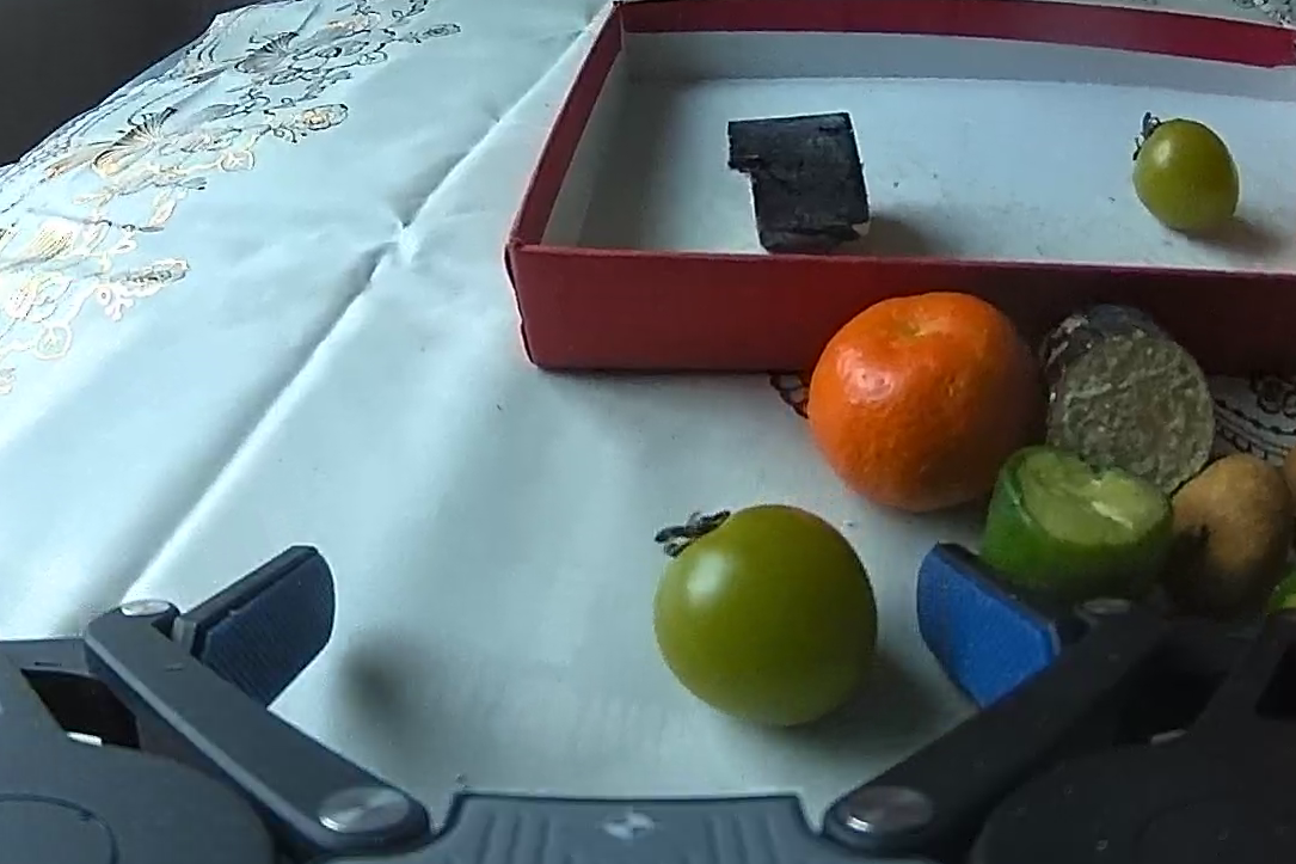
- the green tomato at [761, 613] est. width (millimeters): 33
- the green tomato at [761, 613] / the mandarin at [927, 392] distance (millimeters): 53
- camera depth of the red tray at [994, 117] (millimeters): 302
